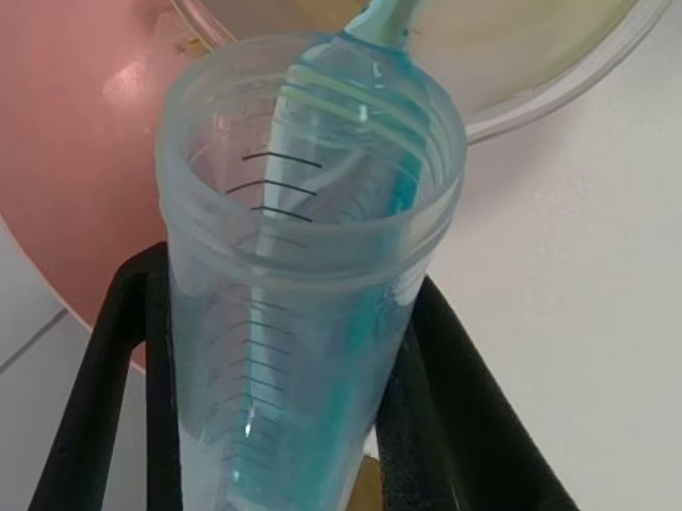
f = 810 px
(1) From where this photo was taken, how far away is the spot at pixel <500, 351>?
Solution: Around 0.305 m.
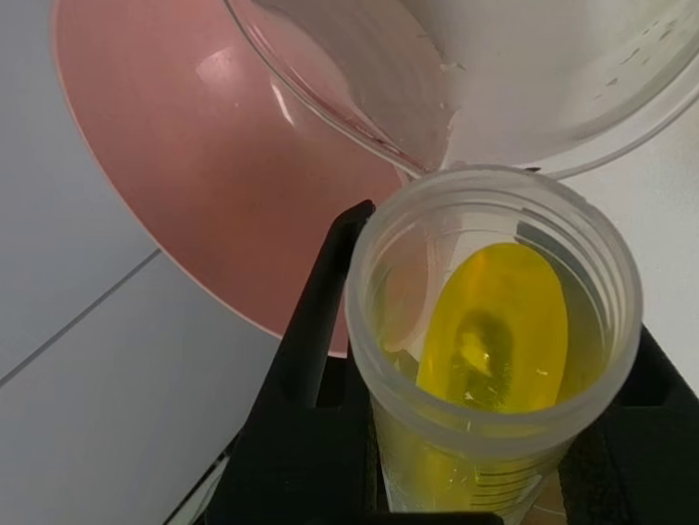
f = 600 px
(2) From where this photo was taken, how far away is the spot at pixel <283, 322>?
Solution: Around 0.246 m.
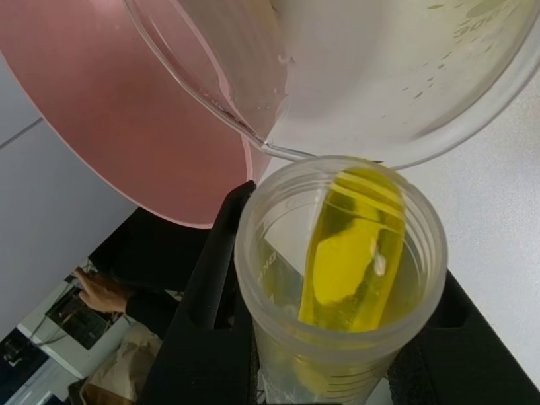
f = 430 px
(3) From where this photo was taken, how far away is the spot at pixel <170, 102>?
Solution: Around 0.255 m.
